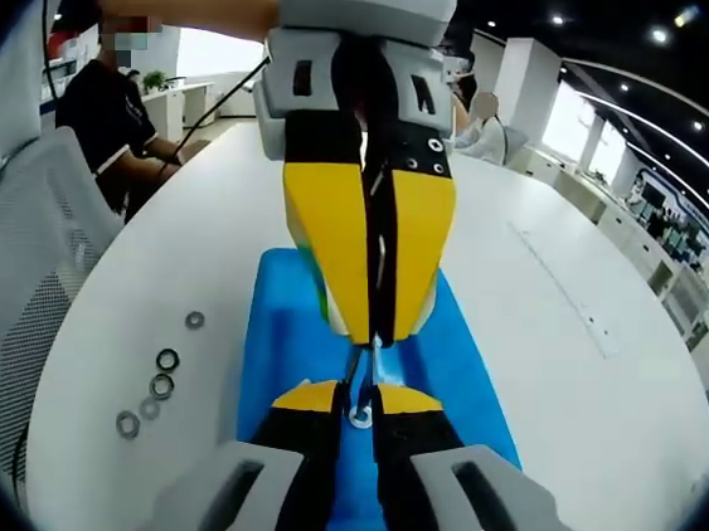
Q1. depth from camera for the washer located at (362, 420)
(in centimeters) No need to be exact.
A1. 14

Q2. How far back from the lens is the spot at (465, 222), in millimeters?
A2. 372

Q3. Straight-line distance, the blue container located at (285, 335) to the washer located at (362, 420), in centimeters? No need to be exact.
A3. 8

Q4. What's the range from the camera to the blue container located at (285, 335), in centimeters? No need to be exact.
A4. 17

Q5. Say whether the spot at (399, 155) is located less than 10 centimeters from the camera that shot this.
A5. yep

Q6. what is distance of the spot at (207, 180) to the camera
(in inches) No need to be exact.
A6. 13

